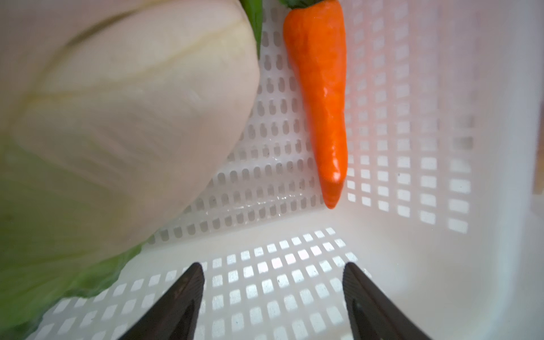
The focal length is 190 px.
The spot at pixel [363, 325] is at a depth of 8 centimeters.
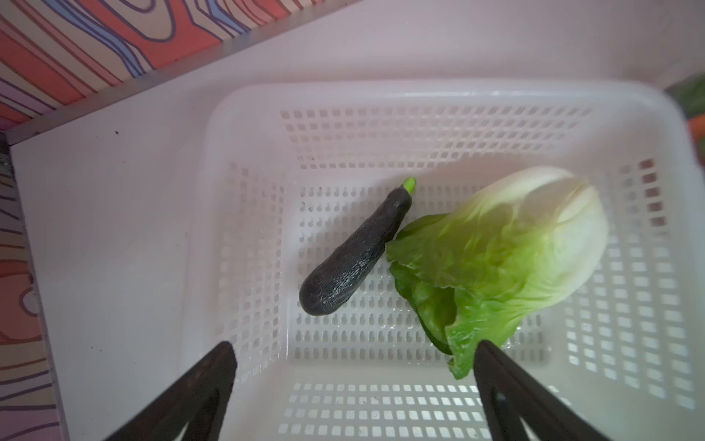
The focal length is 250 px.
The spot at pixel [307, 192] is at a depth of 28 centimeters.
